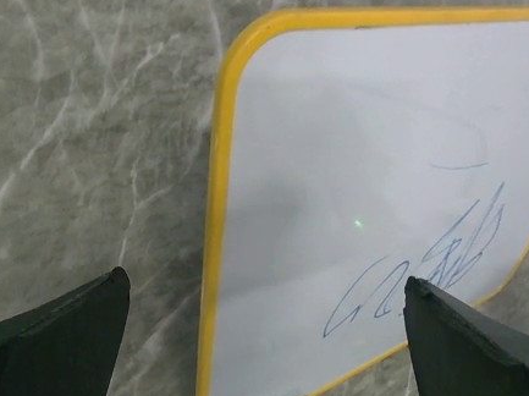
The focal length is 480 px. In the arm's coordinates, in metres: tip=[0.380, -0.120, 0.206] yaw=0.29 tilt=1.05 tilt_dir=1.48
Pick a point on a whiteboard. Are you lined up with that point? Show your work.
Whiteboard: pixel (392, 146)
Going straight down, the gripper lands at: (116, 269)
Error right in the image ≈ 0.090 m
Error up in the image ≈ 0.063 m
Image right, in the arm's axes = (cos(yaw), sin(yaw)) = (cos(0.29), sin(0.29)) = (0.958, 0.286)
Image up, in the arm's axes = (-sin(yaw), cos(yaw)) = (-0.286, 0.958)
Move = error right × image right + error up × image up = 0.090 × (0.958, 0.286) + 0.063 × (-0.286, 0.958) = (0.068, 0.086) m
New position = tip + move = (0.380, -0.120) + (0.068, 0.086) = (0.448, -0.034) m
Length of the move = √(0.068² + 0.086²) = 0.110 m
Lined up (within 0.02 m)? 0.110 ≥ 0.02, so no
